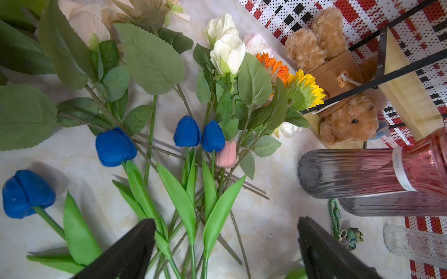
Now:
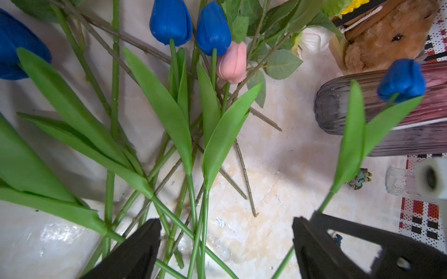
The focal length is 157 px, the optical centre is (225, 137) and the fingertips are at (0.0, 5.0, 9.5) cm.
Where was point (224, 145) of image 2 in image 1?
[219, 221]
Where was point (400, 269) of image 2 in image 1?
out of view
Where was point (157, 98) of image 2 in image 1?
[173, 190]
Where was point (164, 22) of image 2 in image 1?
[181, 140]
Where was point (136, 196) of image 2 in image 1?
[152, 263]
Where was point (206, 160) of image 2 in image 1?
[206, 233]
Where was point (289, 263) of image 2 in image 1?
out of view
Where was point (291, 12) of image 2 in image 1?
[267, 118]
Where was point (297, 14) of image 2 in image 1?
[271, 118]
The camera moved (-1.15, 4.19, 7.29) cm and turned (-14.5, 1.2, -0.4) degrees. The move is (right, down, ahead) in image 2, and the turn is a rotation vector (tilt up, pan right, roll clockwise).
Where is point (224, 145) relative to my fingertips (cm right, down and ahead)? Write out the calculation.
In image 1: (219, 221)
Lens distortion: small, but non-square pixels can throw off triangulation
Estimated depth: about 15.7 cm
Right of the camera = (x - centre x) * depth / focal length = (224 - 225) * 15.7 / 157 = -0.1 cm
Down from the camera = (y - centre y) * depth / focal length = (145 - 137) * 15.7 / 157 = 0.8 cm
From the fingertips = (right, down, depth) - fingertips = (-0.1, 0.8, 15.7) - (0.0, 5.0, 9.5) = (-0.1, -4.2, 6.2) cm
Between the fingers? no
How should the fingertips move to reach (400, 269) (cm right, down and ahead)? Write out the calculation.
In image 1: out of view, so can't triangulate
Estimated depth: about 12.1 cm
Right of the camera: about 13.5 cm
Down from the camera: about 9.6 cm
From the fingertips = (right, down, depth) - fingertips = (13.5, 9.6, 12.1) - (0.0, 5.0, 9.5) = (13.5, 4.6, 2.6) cm
Between the fingers? no
